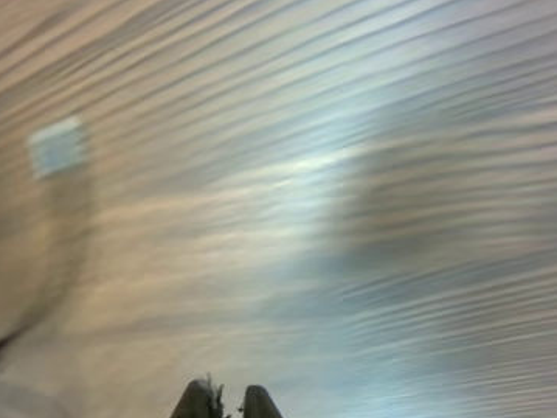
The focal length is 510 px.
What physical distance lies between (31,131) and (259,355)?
0.645ft

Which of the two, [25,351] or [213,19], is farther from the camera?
[25,351]

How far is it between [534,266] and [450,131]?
81mm

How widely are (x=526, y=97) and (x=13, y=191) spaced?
0.299 m

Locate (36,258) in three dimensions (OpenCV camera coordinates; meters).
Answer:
(-0.158, 0.032, 0.316)

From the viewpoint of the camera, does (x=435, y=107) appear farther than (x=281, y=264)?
No

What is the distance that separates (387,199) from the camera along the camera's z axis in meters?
0.272

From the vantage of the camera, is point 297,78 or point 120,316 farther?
point 120,316

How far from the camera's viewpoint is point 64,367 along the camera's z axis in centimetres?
32.4

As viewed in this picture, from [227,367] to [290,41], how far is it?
192mm

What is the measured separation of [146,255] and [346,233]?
0.121m

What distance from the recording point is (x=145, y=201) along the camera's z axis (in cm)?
29.7

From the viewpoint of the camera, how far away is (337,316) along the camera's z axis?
0.939ft

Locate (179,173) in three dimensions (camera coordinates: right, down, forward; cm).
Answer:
(-5.8, -2.1, 29.0)

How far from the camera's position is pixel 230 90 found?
27.8 cm

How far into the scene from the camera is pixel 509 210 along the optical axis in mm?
263

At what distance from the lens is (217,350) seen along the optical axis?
0.302m

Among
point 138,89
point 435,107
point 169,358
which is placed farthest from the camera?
point 169,358

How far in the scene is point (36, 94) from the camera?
299mm

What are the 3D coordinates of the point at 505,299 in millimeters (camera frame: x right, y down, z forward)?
(117, 47, 269)

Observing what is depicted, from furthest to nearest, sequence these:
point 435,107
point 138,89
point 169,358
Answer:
point 169,358
point 138,89
point 435,107

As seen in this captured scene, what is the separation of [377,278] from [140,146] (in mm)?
155

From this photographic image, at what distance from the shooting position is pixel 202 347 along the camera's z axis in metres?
0.304
